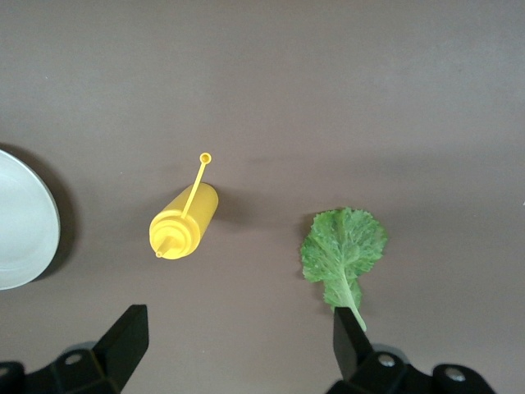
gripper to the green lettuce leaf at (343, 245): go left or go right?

right

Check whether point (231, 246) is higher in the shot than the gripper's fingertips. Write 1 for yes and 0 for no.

1

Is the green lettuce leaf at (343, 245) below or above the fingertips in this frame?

above

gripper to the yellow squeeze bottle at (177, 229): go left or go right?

left

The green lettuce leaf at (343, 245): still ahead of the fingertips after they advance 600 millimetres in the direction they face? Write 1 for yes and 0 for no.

0

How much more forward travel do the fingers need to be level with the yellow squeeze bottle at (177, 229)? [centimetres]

12.0 centimetres

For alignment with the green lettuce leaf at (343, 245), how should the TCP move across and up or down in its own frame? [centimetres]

right by 12.0 centimetres / down by 3.5 centimetres

